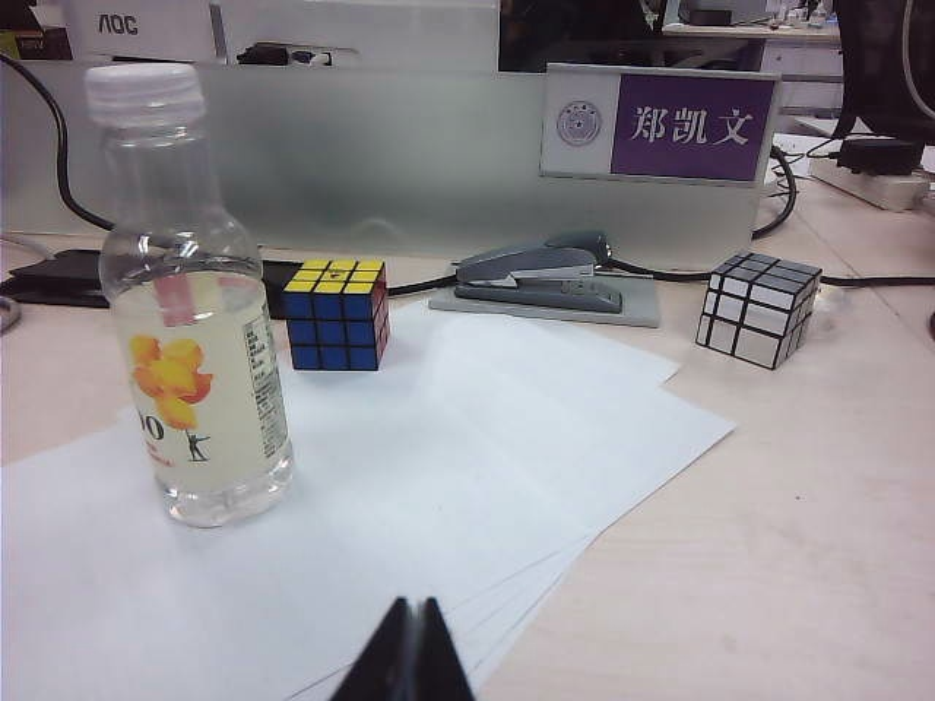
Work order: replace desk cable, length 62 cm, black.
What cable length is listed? The listed cable length is 62 cm.
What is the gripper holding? The gripper isn't holding anything.
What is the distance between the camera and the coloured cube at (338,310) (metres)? ~0.424 m
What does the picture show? A desk with a clear bottle of pale yellow liquid, two puzzle cubes, a grey stapler and sheets of white paper.
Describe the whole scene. A light wooden desk has overlapping sheets of white paper on it, with a clear drink bottle on the left and a puzzle cube with yellow and blue faces beside it. A grey stapler sits near a frosted divider, and a silver-white puzzle cube is to the right. A purple and white name plate hangs on the divider, with black cables running behind and dark gripper tips at the bottom edge.
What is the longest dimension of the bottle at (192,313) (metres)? ~0.201 m
